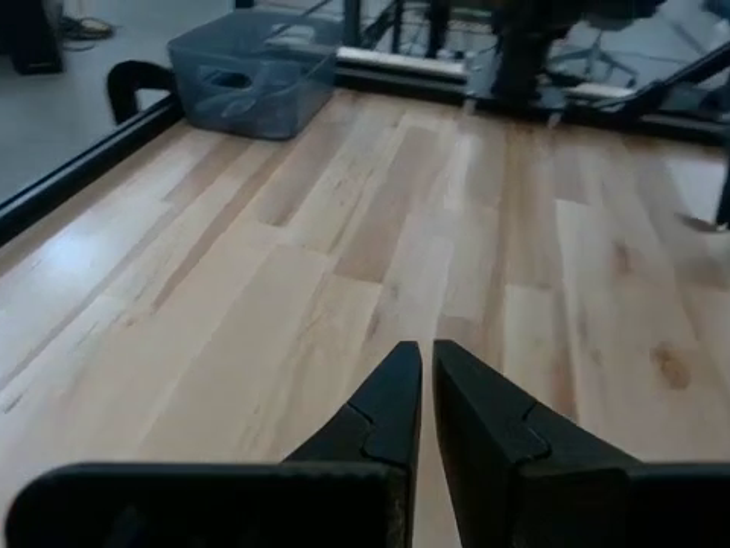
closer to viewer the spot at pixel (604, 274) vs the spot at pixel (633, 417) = spot at pixel (633, 417)
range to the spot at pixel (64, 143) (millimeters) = 2398
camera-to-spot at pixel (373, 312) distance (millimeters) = 333
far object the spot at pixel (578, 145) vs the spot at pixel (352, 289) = spot at pixel (578, 145)
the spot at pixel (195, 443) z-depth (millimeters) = 252
